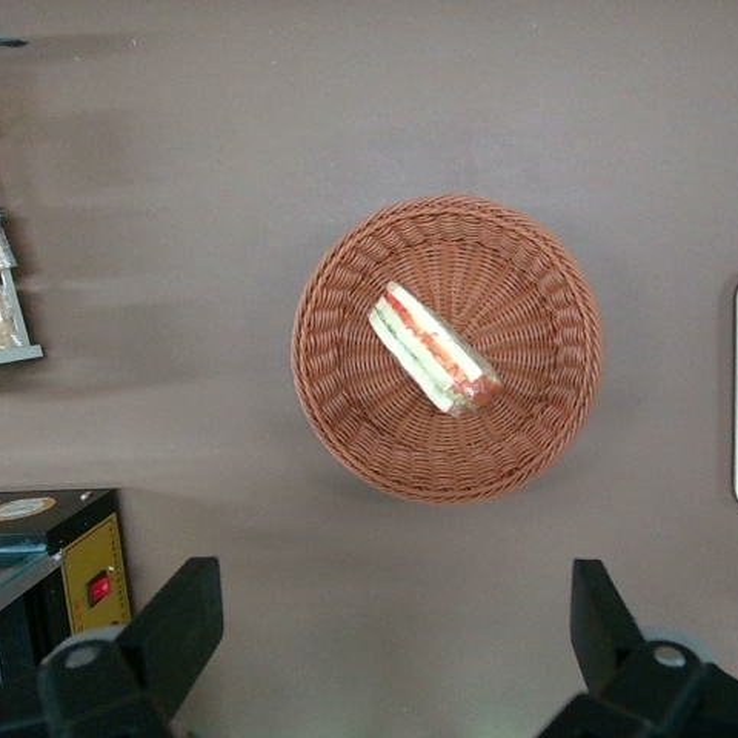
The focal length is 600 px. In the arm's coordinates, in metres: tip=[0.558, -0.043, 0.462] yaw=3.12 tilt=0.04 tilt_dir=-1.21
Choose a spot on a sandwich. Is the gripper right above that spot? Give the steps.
Sandwich: pixel (434, 351)
Spot straight below the gripper: (434, 387)
Gap right in the image ≈ -0.001 m
Gap up in the image ≈ 0.028 m
Image right, in the arm's axes = (cos(yaw), sin(yaw)) = (cos(3.12), sin(3.12)) = (-1.000, 0.022)
Image up, in the arm's axes = (-sin(yaw), cos(yaw)) = (-0.022, -1.000)
Move = gap right × image right + gap up × image up = -0.001 × (-1.000, 0.022) + 0.028 × (-0.022, -1.000) = (0.000, -0.028) m
New position = tip + move = (0.558, -0.043) + (0.000, -0.028) = (0.558, -0.071) m
Distance to move = √(0.000² + (-0.028)²) = 0.028 m
Lined up (within 0.02 m)? 0.028 ≥ 0.02, so no
